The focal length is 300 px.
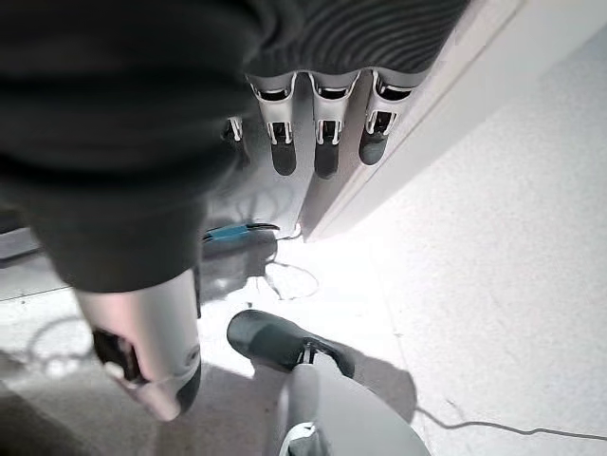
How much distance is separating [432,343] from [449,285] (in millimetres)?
109

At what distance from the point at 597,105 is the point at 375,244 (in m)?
0.704

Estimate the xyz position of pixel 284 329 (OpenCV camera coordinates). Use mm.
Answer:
(-8, 137, 475)

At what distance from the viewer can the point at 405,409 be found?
1.600ft

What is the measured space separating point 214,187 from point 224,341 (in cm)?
46.2

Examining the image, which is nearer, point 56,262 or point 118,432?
point 56,262

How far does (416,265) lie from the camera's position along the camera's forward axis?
1.805ft

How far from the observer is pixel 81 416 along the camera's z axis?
0.438 meters

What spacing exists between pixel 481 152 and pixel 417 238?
0.824 ft

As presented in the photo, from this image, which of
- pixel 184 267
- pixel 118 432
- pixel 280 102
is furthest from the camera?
pixel 118 432

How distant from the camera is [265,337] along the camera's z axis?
0.455 m

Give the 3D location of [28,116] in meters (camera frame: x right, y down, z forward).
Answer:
(-0.039, -0.019, 0.045)

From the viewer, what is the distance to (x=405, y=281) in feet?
1.774

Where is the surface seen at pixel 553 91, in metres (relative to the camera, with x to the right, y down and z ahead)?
(0.626, -0.357, 0.705)

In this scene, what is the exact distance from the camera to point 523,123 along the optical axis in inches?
26.20

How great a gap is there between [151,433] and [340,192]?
0.445 meters

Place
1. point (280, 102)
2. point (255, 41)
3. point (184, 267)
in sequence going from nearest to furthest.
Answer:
point (255, 41), point (184, 267), point (280, 102)

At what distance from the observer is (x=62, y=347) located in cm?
46.0

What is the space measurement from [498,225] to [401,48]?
643 mm

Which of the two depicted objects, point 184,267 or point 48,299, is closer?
point 184,267

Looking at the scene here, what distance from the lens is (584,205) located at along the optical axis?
63.5cm

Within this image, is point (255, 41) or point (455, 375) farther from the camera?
point (455, 375)

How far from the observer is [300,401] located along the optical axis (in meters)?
0.210
